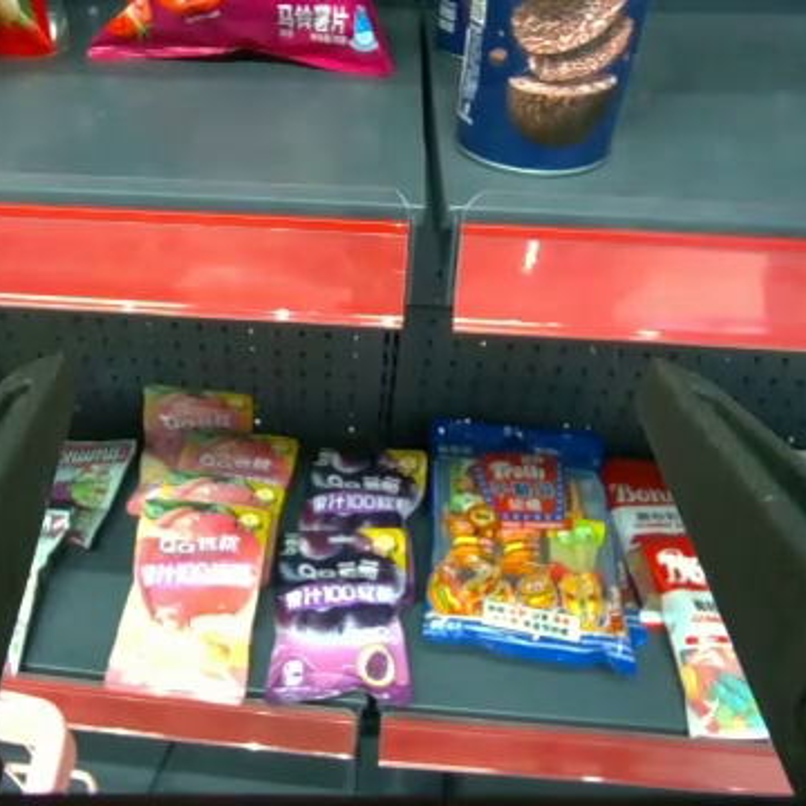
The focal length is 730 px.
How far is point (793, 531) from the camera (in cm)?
9.0
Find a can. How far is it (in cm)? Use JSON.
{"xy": [547, 45], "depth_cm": 26.4}
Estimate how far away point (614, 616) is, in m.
0.581
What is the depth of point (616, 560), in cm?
62.4
